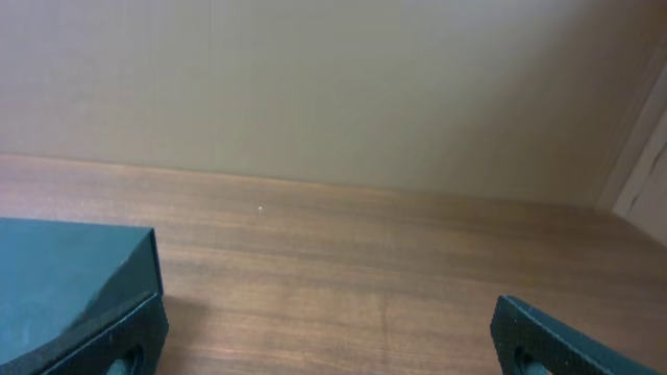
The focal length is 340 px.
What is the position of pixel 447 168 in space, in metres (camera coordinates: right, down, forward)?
(0.218, -0.034, 0.629)

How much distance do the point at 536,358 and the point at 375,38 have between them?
1.775 feet

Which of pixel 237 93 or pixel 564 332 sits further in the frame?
pixel 237 93

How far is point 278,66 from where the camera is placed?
22.05 inches

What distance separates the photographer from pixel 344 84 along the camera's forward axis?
57.0 cm

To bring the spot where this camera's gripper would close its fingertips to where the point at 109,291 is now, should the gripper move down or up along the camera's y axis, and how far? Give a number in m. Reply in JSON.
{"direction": "down", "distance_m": 0.043}

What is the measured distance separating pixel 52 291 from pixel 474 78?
60.3cm

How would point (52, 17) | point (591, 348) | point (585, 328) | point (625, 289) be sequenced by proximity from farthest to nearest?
point (52, 17) → point (625, 289) → point (585, 328) → point (591, 348)

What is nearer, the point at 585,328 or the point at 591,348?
the point at 591,348

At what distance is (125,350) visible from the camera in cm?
7.7

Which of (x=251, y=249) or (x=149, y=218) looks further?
(x=149, y=218)

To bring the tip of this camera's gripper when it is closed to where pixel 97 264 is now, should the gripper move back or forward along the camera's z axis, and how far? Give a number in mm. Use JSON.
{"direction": "forward", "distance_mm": 166}

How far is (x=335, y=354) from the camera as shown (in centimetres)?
30.2

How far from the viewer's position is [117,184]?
0.556m

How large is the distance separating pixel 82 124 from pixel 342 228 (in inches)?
19.99

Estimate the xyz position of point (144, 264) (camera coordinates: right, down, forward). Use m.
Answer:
(-0.167, 0.069, 0.301)

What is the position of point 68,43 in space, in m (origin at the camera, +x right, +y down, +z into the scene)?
(-0.431, -0.236, 0.550)

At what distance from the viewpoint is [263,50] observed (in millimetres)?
550

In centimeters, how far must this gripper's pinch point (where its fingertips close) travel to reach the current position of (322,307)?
27.3

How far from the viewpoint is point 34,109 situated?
595mm

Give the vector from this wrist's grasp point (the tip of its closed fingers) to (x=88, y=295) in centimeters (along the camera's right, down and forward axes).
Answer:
(-16.8, 4.1, 13.7)

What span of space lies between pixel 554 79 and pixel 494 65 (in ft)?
0.357

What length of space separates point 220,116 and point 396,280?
409 millimetres

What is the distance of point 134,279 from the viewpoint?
0.286 metres

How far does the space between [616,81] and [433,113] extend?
0.308m

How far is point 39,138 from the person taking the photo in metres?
0.616

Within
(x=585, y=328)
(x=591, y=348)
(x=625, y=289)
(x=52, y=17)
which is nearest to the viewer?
(x=591, y=348)
